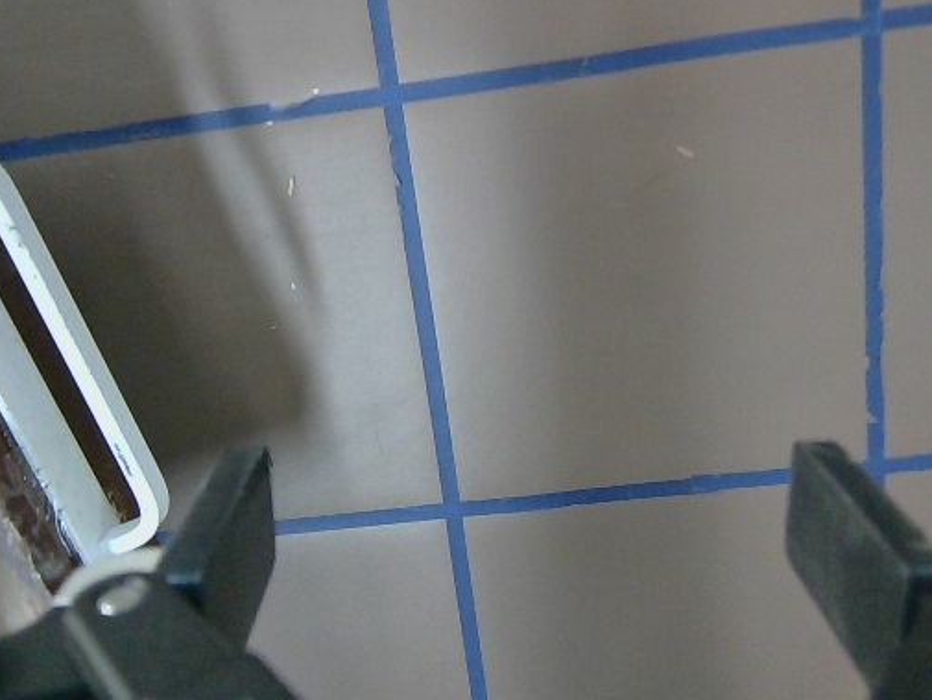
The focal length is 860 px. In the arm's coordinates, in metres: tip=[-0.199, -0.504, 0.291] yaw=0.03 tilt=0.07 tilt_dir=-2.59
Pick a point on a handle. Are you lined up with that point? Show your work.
Handle: at (63, 318)
Where the gripper would land: (535, 192)
Offset right in the image: about -0.167 m
Offset up in the image: about -0.017 m
Image right, in the arm's axes = (cos(yaw), sin(yaw)) = (cos(0.03), sin(0.03)) = (1.000, 0.030)
Image up, in the arm's axes = (-sin(yaw), cos(yaw)) = (-0.030, 1.000)
Move = offset right * image right + offset up * image up = -0.167 * (1.000, 0.030) + (-0.017) * (-0.030, 1.000) = (-0.166, -0.022) m
New position = tip + move = (-0.199, -0.504) + (-0.166, -0.022) = (-0.365, -0.526) m
Length of the move = sqrt((-0.166)^2 + (-0.022)^2) = 0.167 m
Lined up (within 0.02 m)? 0.167 >= 0.02, so no
